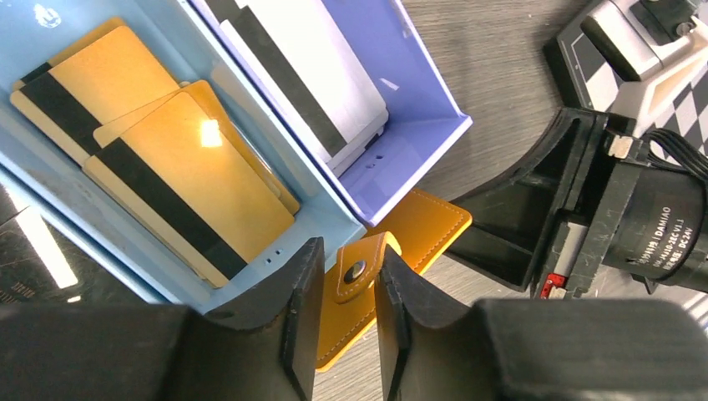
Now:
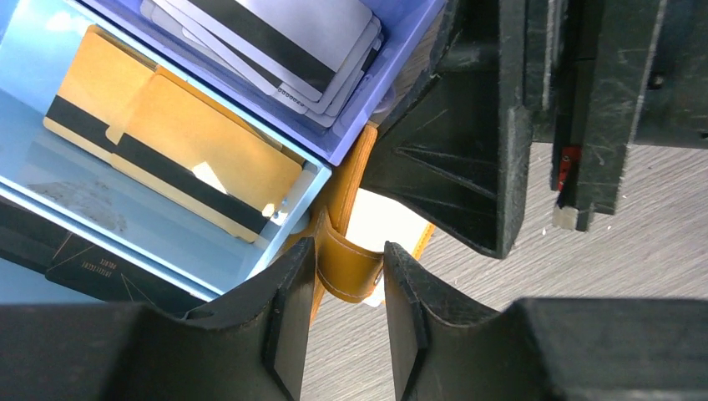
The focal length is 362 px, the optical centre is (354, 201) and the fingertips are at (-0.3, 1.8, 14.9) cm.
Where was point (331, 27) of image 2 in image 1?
[354, 106]
